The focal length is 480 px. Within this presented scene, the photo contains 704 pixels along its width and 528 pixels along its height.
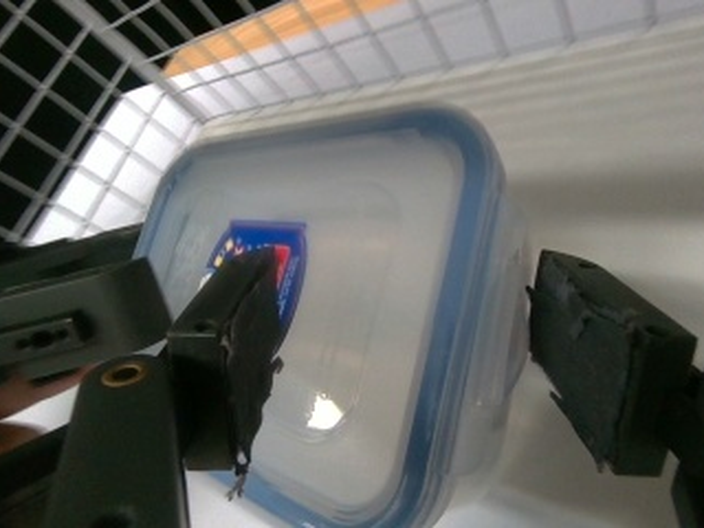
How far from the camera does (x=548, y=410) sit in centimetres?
12.4

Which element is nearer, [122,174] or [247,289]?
[247,289]

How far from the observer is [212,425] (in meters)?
0.07

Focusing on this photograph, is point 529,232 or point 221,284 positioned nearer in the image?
point 221,284

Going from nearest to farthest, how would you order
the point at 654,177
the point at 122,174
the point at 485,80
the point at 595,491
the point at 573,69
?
the point at 595,491, the point at 654,177, the point at 573,69, the point at 485,80, the point at 122,174

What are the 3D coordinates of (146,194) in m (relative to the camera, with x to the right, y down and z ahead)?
(-0.134, -0.045, 0.312)

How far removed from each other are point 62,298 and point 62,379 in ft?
0.12

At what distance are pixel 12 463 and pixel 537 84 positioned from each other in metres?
0.19

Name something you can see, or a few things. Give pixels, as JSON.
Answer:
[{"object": "label", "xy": [291, 273]}, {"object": "container", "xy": [366, 320]}]

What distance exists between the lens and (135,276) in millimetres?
103

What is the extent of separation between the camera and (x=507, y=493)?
123 millimetres

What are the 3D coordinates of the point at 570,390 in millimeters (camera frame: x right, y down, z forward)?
(38, 22, 83)

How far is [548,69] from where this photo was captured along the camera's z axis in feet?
0.59

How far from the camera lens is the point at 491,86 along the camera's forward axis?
0.626ft

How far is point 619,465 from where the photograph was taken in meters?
0.07

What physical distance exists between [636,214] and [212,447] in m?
0.13

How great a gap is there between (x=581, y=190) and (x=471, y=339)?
93 mm

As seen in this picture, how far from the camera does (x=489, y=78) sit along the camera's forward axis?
0.639 feet
